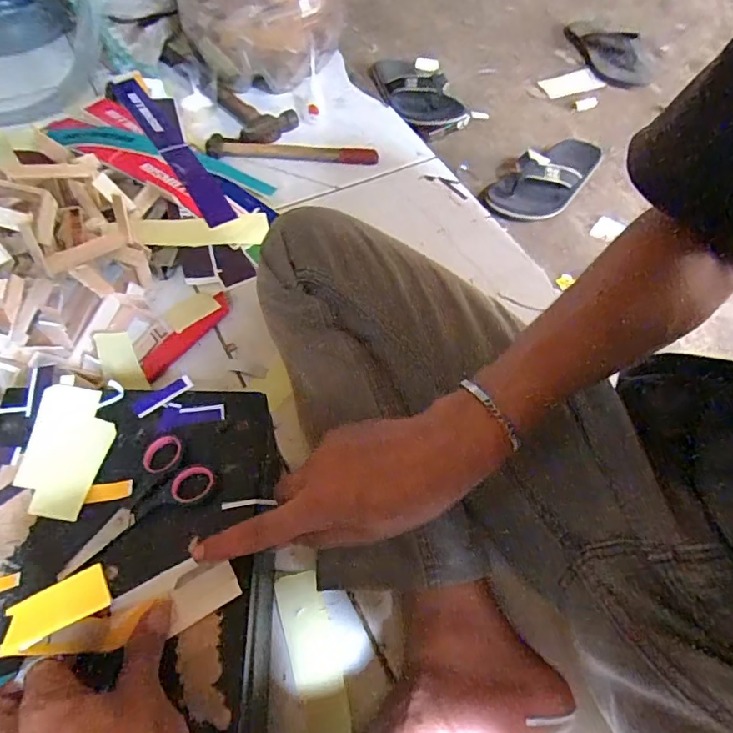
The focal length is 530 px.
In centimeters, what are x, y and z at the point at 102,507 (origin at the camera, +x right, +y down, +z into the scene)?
(-18.3, 9.8, 35.2)

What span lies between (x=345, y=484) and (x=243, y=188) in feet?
1.666

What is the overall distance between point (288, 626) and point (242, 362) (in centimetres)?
27.5

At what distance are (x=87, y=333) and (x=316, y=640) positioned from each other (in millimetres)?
393

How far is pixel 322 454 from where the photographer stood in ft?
1.080

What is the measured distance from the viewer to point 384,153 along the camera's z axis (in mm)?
787

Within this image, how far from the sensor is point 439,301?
1.610 ft

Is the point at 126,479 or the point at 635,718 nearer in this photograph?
the point at 635,718

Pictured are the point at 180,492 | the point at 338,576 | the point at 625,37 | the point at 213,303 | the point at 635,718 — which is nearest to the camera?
the point at 635,718

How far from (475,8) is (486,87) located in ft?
1.012

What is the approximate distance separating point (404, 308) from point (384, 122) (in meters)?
0.453

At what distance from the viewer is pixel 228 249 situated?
0.648 metres

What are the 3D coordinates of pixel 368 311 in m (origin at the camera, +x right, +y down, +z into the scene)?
(0.001, -0.049, 0.487)

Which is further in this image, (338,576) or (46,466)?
(338,576)

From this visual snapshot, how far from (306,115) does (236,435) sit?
1.949 feet

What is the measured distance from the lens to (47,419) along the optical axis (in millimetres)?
382

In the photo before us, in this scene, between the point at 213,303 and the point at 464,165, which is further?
the point at 464,165

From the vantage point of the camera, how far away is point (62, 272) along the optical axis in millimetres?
526

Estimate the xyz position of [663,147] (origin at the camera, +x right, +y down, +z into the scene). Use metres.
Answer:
(0.174, -0.128, 0.335)

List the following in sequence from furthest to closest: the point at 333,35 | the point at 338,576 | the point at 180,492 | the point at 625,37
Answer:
the point at 625,37, the point at 333,35, the point at 338,576, the point at 180,492

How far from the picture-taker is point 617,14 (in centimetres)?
135.3

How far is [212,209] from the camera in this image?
0.656 meters

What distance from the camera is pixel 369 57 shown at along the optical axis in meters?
1.152
